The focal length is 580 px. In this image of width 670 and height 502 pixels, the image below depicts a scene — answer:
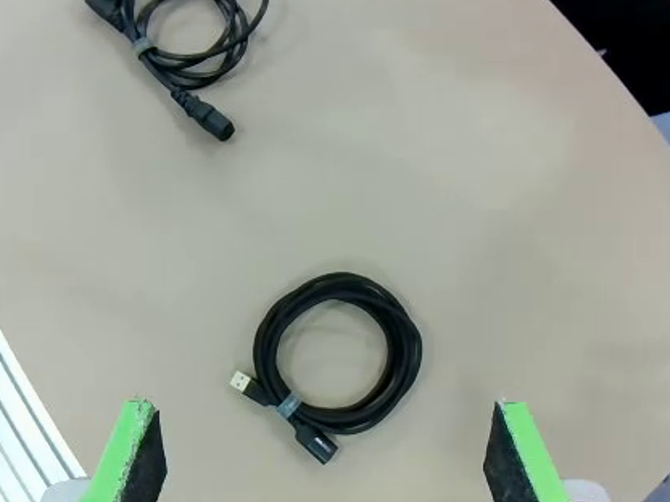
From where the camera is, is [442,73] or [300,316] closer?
[300,316]

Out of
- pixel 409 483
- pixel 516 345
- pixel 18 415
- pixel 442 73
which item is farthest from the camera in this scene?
pixel 18 415

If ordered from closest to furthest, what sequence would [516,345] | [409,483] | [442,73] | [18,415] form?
[409,483], [516,345], [442,73], [18,415]

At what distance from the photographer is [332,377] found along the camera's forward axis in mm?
444

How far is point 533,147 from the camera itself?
494 millimetres

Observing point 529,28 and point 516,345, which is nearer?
point 516,345

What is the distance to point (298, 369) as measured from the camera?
0.444m

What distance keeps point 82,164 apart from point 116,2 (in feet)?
0.521

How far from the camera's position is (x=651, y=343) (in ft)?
1.518

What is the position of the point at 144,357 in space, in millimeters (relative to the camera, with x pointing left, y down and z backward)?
(150, 84, -439)

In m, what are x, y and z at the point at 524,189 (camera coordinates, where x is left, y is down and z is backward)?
(-0.163, -0.054, -0.485)

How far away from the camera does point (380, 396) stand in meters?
0.424

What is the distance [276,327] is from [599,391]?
27.7cm

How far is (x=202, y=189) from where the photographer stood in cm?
47.0

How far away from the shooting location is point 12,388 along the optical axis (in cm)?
56.4

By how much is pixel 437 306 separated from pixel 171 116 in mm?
275

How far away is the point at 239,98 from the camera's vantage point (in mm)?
489

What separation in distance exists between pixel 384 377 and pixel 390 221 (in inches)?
4.93

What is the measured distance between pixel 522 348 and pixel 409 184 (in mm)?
164

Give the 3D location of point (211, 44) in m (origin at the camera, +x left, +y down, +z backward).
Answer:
(0.110, -0.189, -0.500)

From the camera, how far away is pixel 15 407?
1.838 feet

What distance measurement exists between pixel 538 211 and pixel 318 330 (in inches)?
8.41
